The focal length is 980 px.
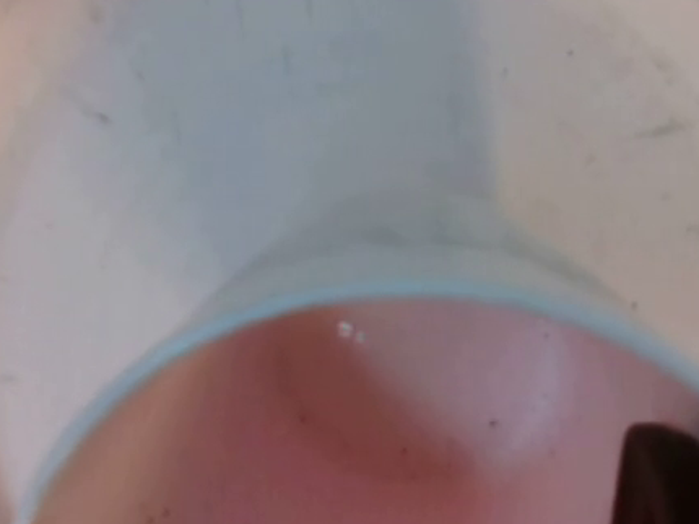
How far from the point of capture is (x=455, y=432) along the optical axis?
180 mm

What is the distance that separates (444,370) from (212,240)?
0.05m

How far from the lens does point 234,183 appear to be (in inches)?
7.37

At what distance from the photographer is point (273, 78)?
19.0 centimetres

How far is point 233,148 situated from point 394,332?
0.154 ft

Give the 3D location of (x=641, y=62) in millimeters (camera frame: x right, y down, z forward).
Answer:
(58, -40, 199)

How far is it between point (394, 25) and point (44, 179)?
74 mm

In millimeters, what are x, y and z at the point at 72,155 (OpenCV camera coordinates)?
(-52, -20, 183)

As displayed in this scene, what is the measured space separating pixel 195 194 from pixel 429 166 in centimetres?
4.6

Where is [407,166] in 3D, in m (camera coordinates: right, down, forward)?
(0.011, -0.019, 0.192)

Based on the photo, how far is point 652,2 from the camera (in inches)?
7.71

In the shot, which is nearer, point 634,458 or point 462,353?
point 634,458

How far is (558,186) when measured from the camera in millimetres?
195

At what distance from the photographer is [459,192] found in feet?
0.63

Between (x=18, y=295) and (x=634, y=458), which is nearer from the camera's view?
(x=634, y=458)

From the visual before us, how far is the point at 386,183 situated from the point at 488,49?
3.4cm

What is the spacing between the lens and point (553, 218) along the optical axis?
194mm

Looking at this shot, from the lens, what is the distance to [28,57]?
0.593 feet

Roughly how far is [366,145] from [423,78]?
1.8 centimetres

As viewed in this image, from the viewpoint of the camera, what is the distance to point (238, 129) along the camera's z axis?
188 mm

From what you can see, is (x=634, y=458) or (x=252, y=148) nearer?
(x=634, y=458)
